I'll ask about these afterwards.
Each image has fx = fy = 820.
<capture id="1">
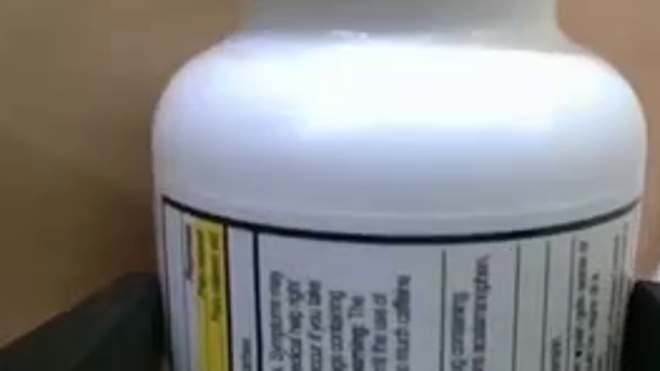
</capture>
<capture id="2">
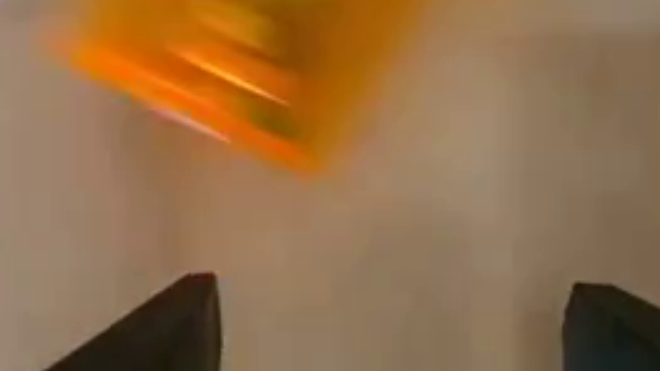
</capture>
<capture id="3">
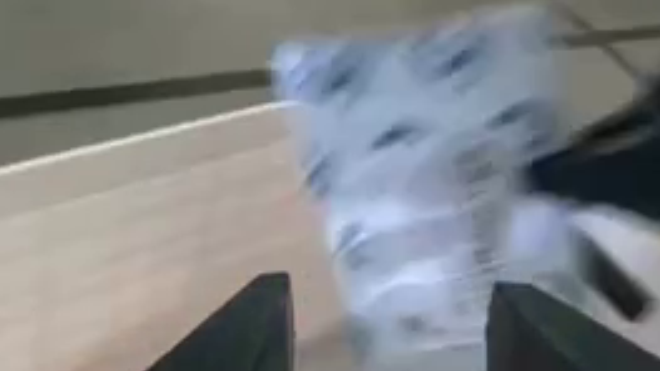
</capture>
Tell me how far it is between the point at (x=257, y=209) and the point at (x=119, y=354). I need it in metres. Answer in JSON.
{"result_m": 0.112}

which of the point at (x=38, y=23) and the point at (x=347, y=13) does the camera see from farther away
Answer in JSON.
{"result": "point at (x=347, y=13)"}

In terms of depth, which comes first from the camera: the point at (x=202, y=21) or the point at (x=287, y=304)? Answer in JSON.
{"result": "point at (x=287, y=304)"}

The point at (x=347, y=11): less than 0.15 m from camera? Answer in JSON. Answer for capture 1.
{"result": true}

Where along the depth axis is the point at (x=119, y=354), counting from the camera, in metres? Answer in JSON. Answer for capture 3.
{"result_m": 0.455}

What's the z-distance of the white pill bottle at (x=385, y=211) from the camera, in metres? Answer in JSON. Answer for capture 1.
{"result_m": 0.080}

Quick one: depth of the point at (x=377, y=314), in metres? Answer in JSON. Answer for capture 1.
{"result_m": 0.083}

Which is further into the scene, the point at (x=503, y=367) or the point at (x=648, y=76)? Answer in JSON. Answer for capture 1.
{"result": "point at (x=648, y=76)"}

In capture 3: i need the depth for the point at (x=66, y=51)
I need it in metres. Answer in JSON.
{"result_m": 2.239}

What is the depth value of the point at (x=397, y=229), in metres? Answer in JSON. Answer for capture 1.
{"result_m": 0.081}

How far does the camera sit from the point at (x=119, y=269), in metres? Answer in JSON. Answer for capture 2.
{"result_m": 0.143}

